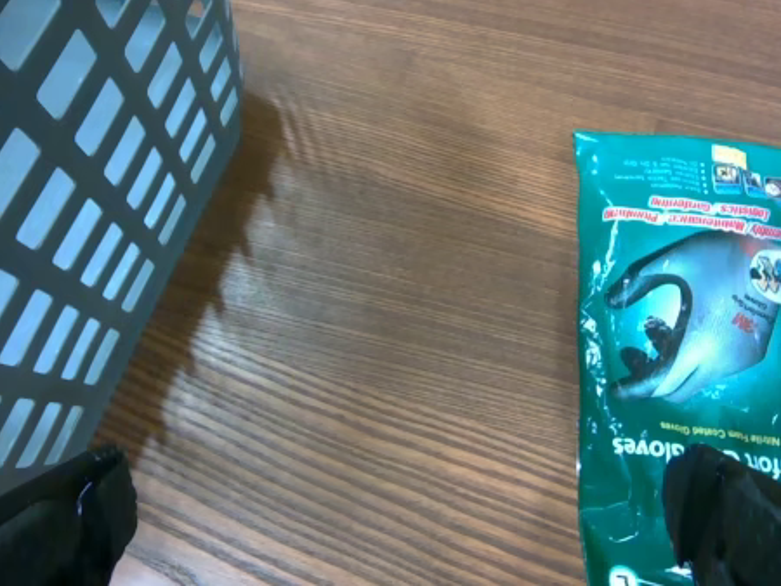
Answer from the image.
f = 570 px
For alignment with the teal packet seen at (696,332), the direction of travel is right.
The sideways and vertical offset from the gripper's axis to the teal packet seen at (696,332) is 6 in right and 3 in down.
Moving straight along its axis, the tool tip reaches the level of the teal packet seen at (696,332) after 7 in.
